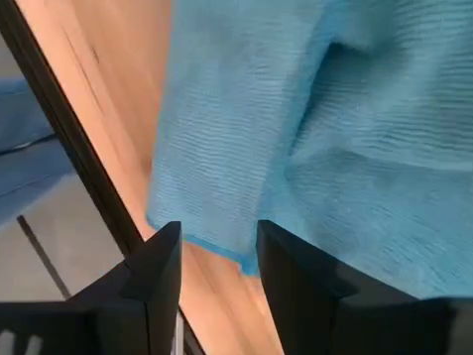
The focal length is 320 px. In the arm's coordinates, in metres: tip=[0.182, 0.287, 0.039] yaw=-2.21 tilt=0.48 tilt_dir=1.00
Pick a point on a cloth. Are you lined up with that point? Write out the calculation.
Cloth: at (330, 127)
Where the gripper would land: (251, 198)
Error right in the image ≈ 0.025 m
Error up in the image ≈ 0.032 m
Image right, in the arm's axes = (cos(yaw), sin(yaw)) = (cos(-2.21), sin(-2.21)) = (-0.597, -0.803)
Image up, in the arm's axes = (-sin(yaw), cos(yaw)) = (0.803, -0.597)
Move = error right × image right + error up × image up = 0.025 × (-0.597, -0.803) + 0.032 × (0.803, -0.597) = (0.011, -0.039) m
Target = tip + move = (0.182, 0.287) + (0.011, -0.039) = (0.193, 0.248) m
Length of the move = √(0.011² + (-0.039)²) = 0.041 m
Lined up (within 0.02 m)? 0.041 ≥ 0.02, so no
